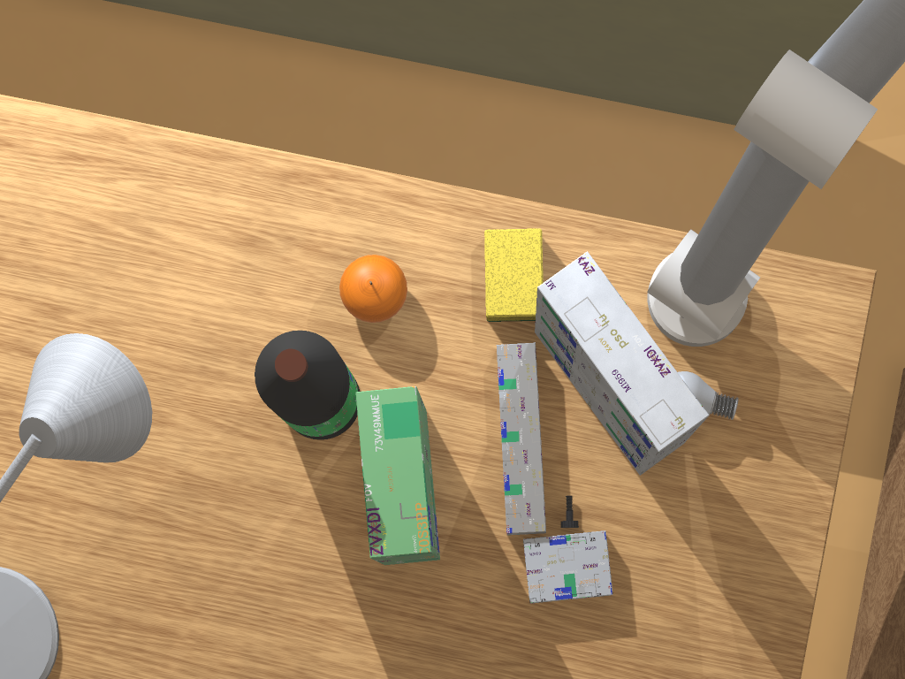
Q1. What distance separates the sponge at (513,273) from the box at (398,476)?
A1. That's roughly 0.32 meters.

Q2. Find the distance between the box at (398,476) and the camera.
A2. Estimated at 2.05 meters.

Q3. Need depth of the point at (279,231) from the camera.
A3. The point at (279,231) sits about 2.32 meters away.

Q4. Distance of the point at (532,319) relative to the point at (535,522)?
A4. Estimated: 0.22 meters.

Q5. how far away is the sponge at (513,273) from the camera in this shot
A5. Roughly 2.27 meters.

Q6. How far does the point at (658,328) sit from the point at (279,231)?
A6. About 0.43 meters.

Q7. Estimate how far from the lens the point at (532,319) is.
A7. About 2.29 meters from the camera.

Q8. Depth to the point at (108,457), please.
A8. Looks like 1.95 meters.

